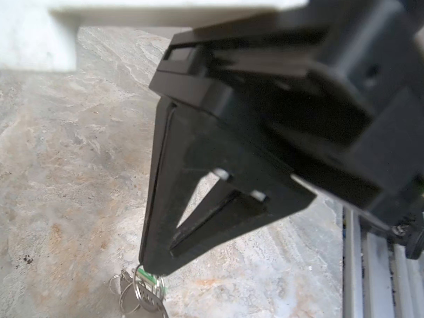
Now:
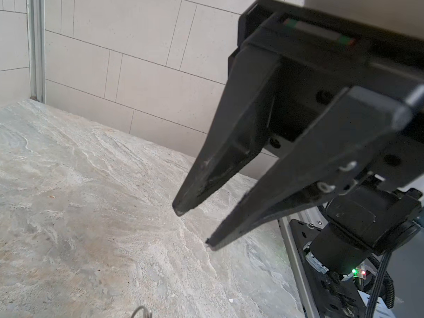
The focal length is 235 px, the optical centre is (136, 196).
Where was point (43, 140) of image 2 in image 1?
[87, 56]
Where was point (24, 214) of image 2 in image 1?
[71, 128]
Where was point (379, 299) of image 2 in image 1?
out of view
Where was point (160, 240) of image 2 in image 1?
hidden
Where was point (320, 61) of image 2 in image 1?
moved
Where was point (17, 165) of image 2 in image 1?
[65, 83]
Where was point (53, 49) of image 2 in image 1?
out of view
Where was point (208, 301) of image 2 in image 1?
hidden
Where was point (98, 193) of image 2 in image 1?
[138, 109]
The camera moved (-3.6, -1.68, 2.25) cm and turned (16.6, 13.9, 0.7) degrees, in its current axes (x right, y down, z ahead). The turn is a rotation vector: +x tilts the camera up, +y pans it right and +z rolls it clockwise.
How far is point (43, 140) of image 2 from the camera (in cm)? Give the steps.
Match in image 1: (87, 56)
Lens distortion: small, but non-square pixels can throw off triangulation
Depth: about 53.0 cm
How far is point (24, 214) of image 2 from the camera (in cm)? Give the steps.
Match in image 1: (71, 128)
Lens distortion: small, but non-square pixels can throw off triangulation
Depth: about 34.9 cm
